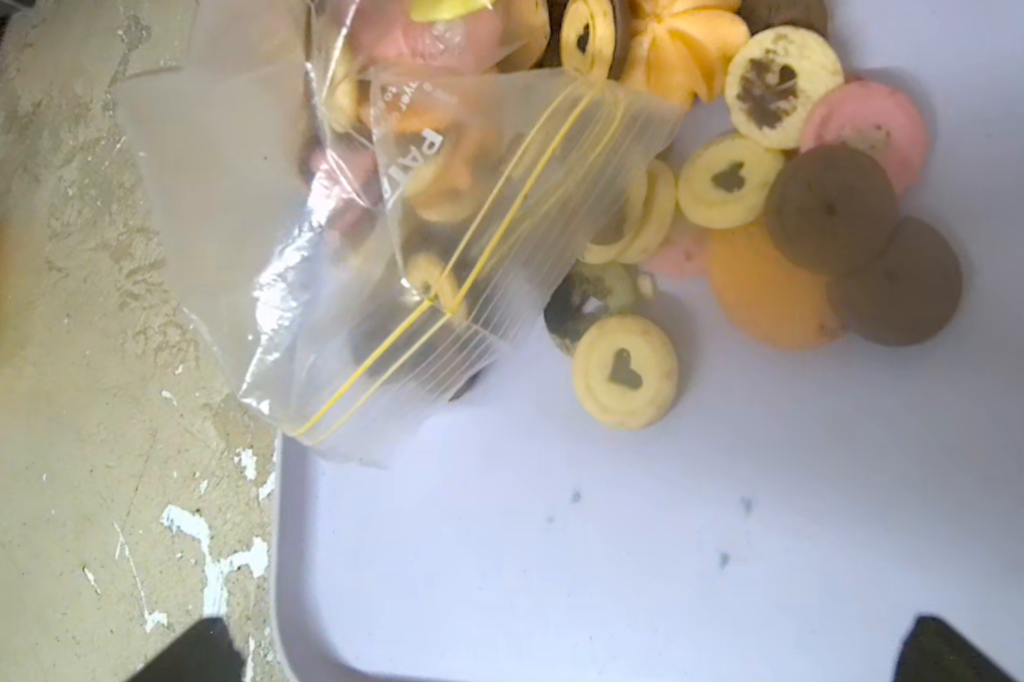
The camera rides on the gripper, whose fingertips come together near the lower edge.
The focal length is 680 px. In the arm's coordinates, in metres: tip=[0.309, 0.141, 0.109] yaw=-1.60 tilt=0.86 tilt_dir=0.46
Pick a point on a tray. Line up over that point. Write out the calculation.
Tray: at (658, 594)
Going straight down, the gripper lands at: (744, 574)
Offset right in the image ≈ -0.024 m
Offset up in the image ≈ -0.007 m
Image right, in the arm's axes = (cos(yaw), sin(yaw)) = (cos(-1.60), sin(-1.60)) = (-0.029, -1.000)
Image up, in the arm's axes = (-sin(yaw), cos(yaw)) = (1.000, -0.029)
Move = offset right × image right + offset up × image up = -0.024 × (-0.029, -1.000) + (-0.007) × (1.000, -0.029) = (-0.006, 0.024) m
Target = tip + move = (0.309, 0.141) + (-0.006, 0.024) = (0.303, 0.165) m
Length of the move = √((-0.006)² + 0.024²) = 0.025 m
Lined up before moving (within 0.02 m)? 0.025 ≥ 0.02, so no
